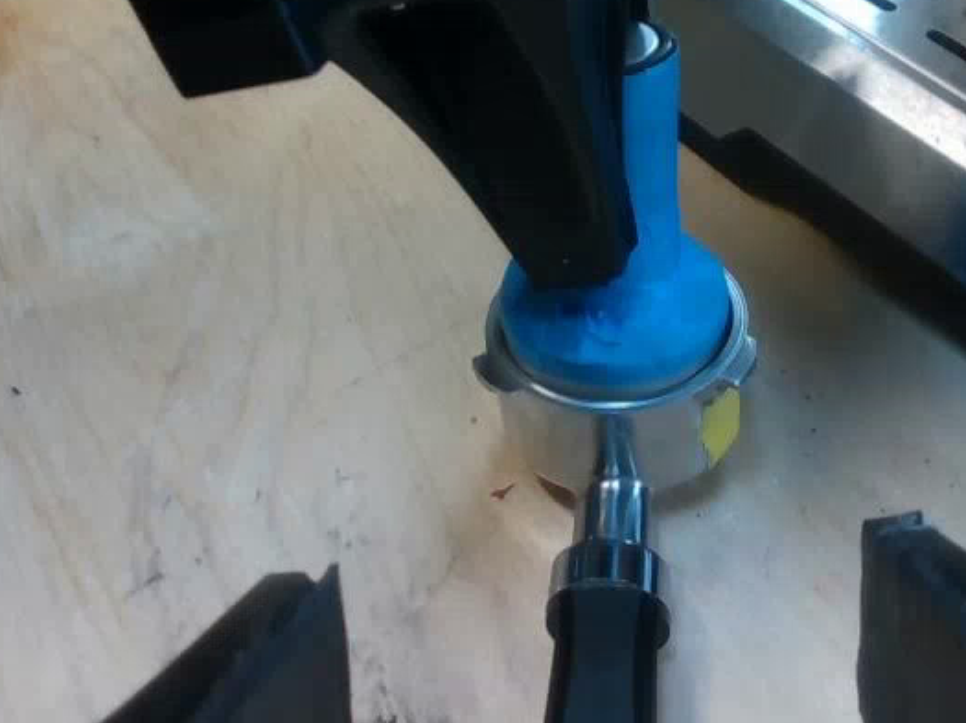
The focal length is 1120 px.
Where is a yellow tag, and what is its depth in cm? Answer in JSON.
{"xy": [720, 414], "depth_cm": 24.9}
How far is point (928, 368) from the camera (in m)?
0.29
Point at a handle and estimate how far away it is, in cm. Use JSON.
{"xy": [609, 630], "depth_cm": 22.1}
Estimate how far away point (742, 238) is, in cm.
32.7
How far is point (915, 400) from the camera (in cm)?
28.7
